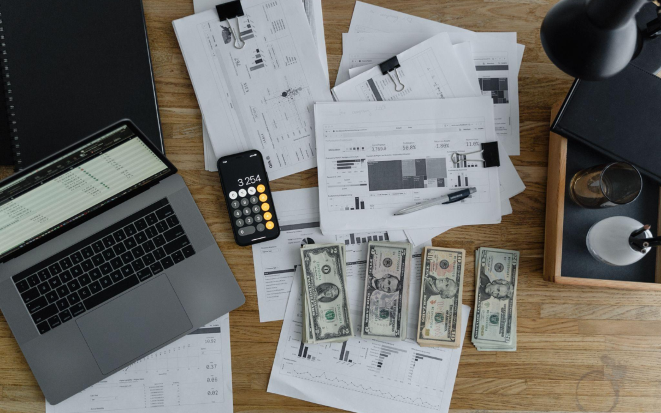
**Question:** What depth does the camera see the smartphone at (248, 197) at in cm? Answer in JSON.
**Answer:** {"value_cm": 82.7}

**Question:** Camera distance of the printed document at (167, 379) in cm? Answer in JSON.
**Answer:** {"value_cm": 82.9}

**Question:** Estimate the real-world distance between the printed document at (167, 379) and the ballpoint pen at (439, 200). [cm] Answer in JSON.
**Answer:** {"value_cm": 51.4}

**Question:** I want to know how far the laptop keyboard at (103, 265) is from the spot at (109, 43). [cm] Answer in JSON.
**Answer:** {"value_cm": 34.2}

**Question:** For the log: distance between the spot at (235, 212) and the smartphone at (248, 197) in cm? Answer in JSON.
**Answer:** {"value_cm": 3.1}

